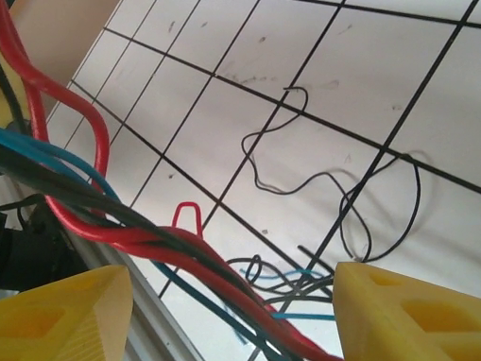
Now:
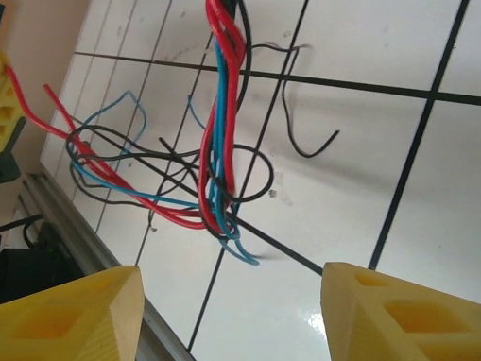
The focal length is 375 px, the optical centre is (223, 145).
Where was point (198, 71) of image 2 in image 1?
[276, 106]
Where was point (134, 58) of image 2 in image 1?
[190, 63]
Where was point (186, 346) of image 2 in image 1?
out of view
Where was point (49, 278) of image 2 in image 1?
[51, 270]
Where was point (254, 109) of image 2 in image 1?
[348, 169]
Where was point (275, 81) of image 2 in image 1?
[375, 150]
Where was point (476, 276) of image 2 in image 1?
out of view
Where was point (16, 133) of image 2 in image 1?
moved
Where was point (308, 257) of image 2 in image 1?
hidden
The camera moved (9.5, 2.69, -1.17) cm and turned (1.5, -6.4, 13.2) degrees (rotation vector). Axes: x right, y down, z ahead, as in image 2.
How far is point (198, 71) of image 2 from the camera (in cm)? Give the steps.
In image 1: (276, 106)
Lens distortion: small
Corrected for the turn = (276, 106) rotated by (-1.5, 6.4, -13.2) degrees = (310, 99)
Parallax in x = 310 - 198 = 112 px
Pixels from centre = 310 - 223 = 87 px
Depth = (focal length × move right - pixels from centre × move ahead) / parallax = (375 × 9.5 - 87 × (-1.17)) / 112 = (3562.5 - (-101.79)) / 112 = 3664.29 / 112 = 32.7 cm
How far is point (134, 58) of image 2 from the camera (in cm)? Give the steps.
In image 1: (190, 63)
Lens distortion: small
Corrected for the turn = (190, 63) rotated by (-1.5, 6.4, -13.2) degrees = (215, 78)
Parallax in x = 215 - 134 = 81 px
Pixels from centre = 215 - 223 = -8 px
Depth = (focal length × move right - pixels from centre × move ahead) / parallax = (375 × 9.5 - (-8) × (-1.17)) / 81 = (3562.5 - 9.36) / 81 = 3553.14 / 81 = 43.9 cm
